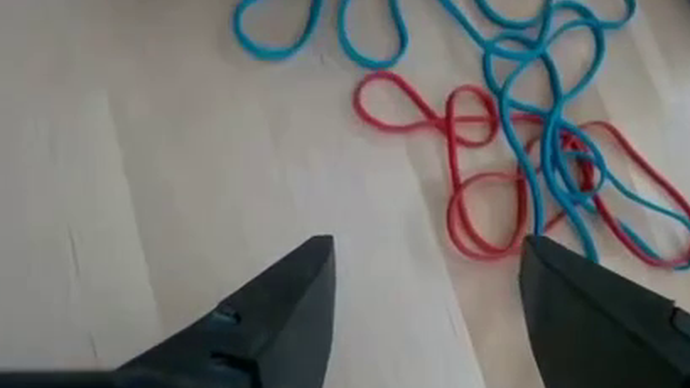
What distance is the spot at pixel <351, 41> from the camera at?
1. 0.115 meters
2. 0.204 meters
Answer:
2.
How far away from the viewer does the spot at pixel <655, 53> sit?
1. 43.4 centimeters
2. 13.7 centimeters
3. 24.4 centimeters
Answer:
3.
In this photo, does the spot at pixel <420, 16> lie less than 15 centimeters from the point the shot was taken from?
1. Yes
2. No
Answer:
2.
